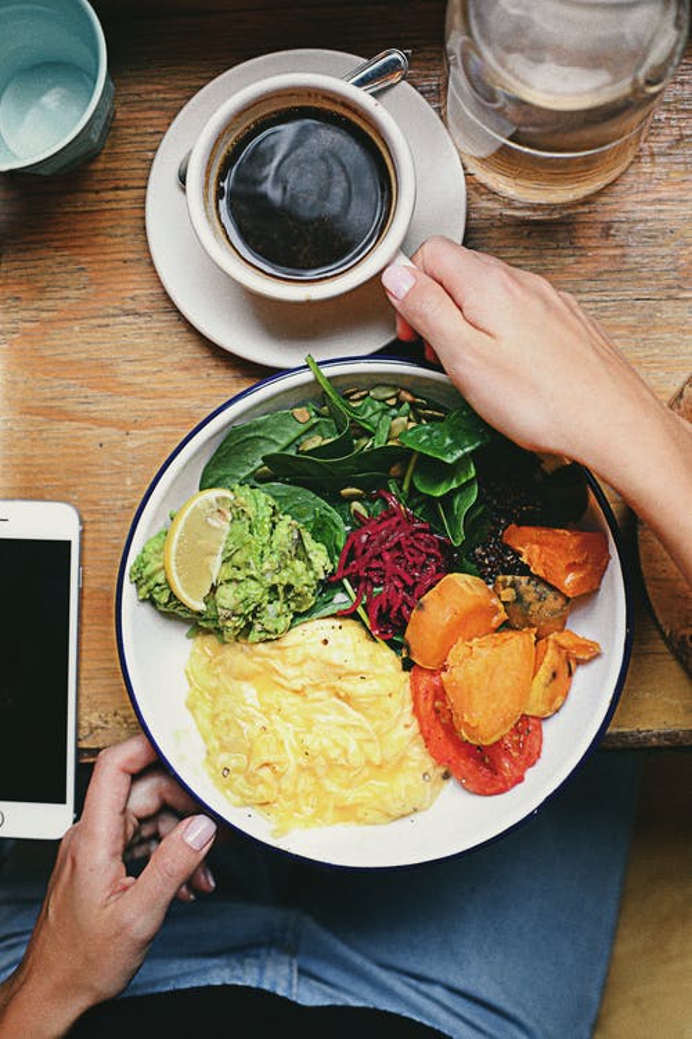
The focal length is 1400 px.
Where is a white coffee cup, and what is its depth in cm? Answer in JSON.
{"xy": [255, 122], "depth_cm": 64.3}
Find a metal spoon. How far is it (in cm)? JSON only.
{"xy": [360, 78], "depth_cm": 63.8}
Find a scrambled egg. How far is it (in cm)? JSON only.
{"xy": [312, 726], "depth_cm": 65.9}
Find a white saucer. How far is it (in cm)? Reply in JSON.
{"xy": [260, 313], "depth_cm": 66.2}
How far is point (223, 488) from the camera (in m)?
0.646
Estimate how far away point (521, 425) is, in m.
0.595
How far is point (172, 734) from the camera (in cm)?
64.4
